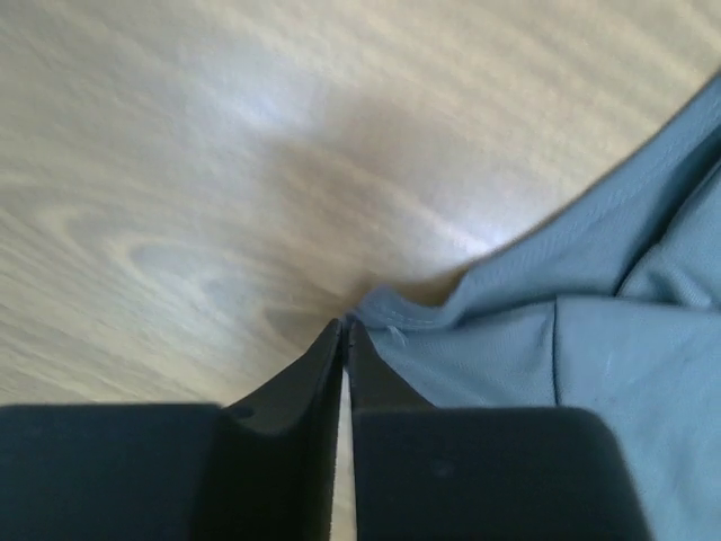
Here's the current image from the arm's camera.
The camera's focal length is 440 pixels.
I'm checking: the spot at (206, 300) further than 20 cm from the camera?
No

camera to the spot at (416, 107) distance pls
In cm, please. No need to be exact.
15 cm

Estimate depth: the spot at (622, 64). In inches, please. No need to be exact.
6 in

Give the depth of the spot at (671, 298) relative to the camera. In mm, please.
169 mm

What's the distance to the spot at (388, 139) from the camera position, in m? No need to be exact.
0.15 m

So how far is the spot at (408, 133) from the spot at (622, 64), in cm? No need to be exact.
8 cm

